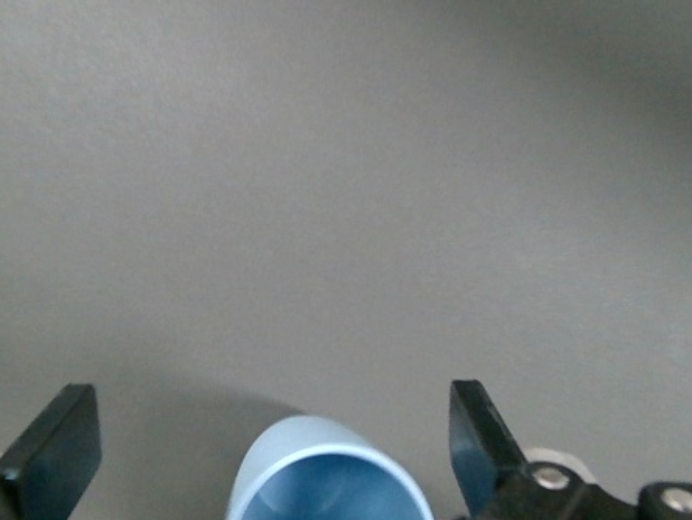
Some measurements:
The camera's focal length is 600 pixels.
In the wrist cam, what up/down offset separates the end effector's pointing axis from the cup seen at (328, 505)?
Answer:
Down 4.3 inches.
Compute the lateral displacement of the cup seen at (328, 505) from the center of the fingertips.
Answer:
Right 0.7 inches.
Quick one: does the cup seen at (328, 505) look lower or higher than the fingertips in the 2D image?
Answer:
Lower.
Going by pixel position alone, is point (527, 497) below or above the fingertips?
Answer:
Below.
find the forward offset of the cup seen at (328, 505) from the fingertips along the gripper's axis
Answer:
5.3 inches.
